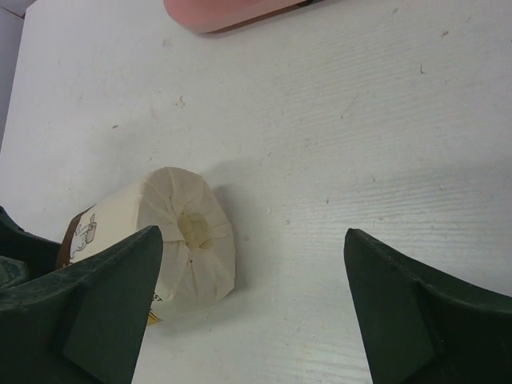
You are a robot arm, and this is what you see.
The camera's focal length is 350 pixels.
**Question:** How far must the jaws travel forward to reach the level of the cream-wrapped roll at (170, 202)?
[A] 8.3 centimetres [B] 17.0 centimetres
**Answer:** A

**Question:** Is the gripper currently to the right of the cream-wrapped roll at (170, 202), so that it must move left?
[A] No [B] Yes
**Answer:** B

